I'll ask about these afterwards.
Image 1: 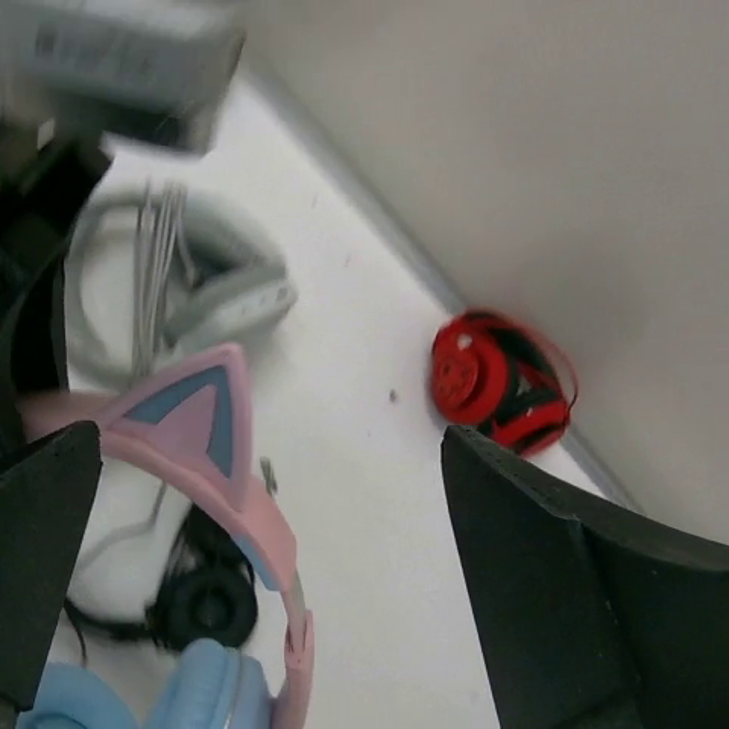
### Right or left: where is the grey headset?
left

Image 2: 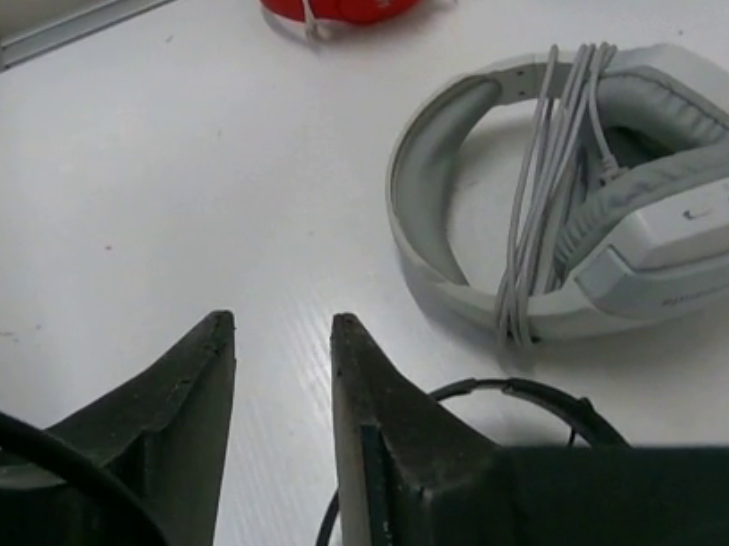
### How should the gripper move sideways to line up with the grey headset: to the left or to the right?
right

